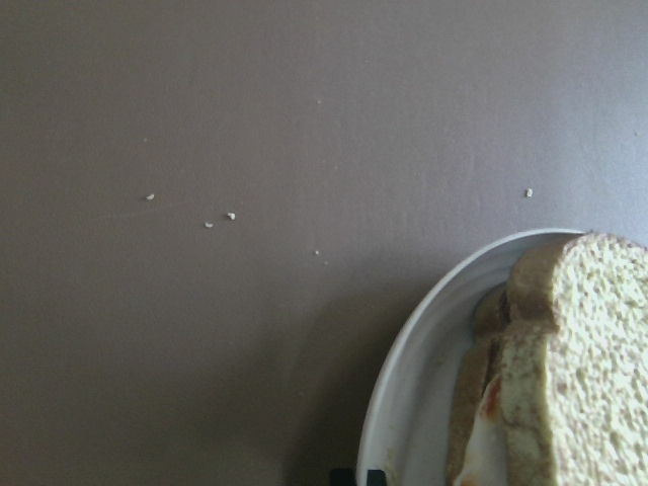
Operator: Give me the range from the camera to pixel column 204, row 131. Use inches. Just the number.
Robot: 6.9
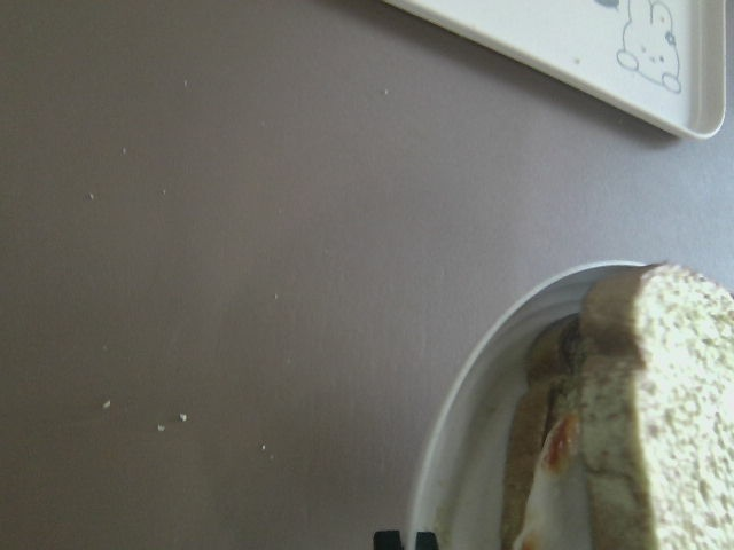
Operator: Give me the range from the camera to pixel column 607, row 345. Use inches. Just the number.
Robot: 6.0
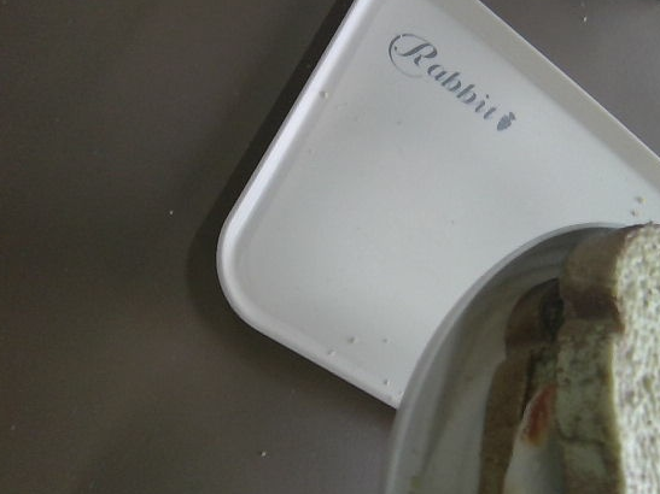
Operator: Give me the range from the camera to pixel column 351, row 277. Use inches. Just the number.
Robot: 10.6
